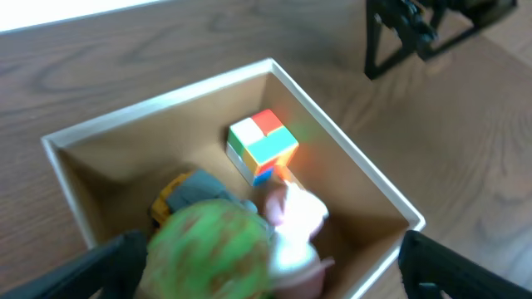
- Pulling a string tight with the cube at (262, 143) as the anchor and the yellow-grey toy at (179, 193) as the far end, which way does it stretch in the image, left or right?
- left
- From the camera, which is not to the right of the other, the cube at (262, 143) or the yellow-grey toy at (179, 193)?
- the yellow-grey toy
